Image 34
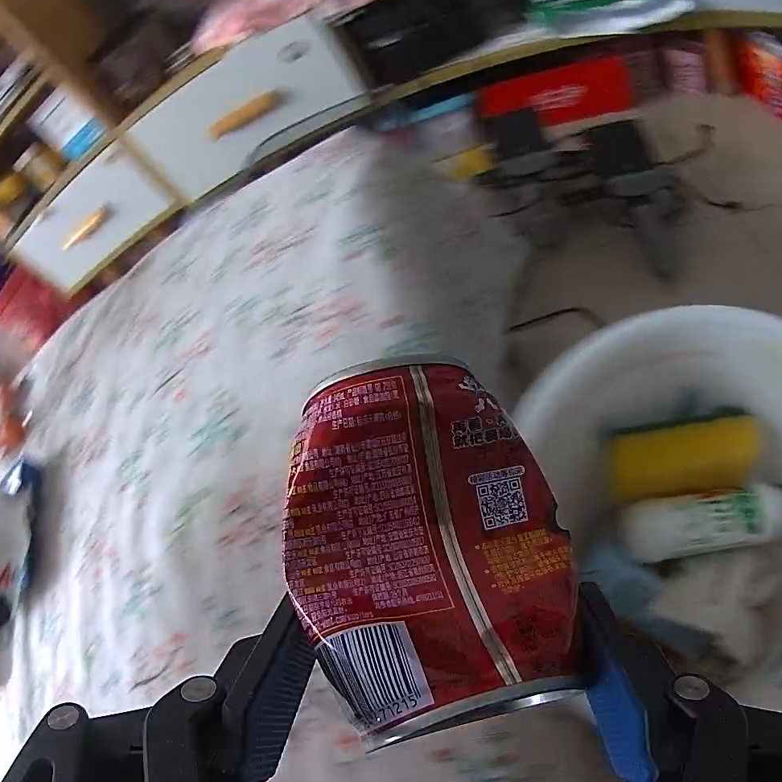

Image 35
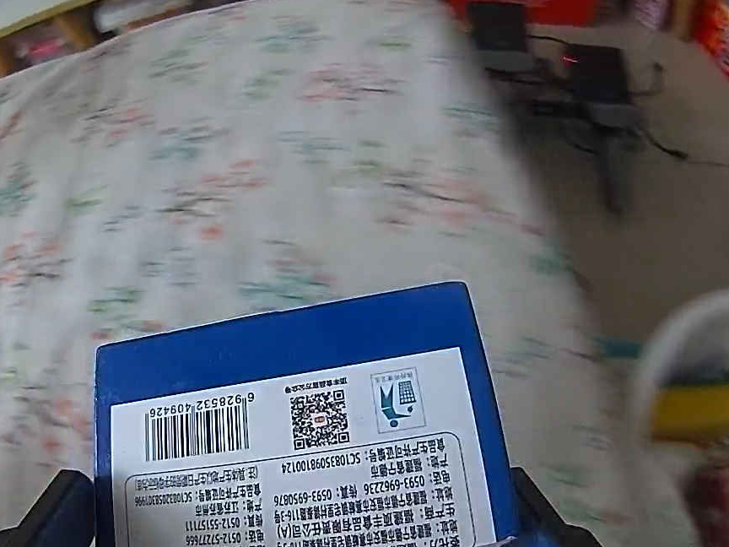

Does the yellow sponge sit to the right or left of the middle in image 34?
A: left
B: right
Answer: B
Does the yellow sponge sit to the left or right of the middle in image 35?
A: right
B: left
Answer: A
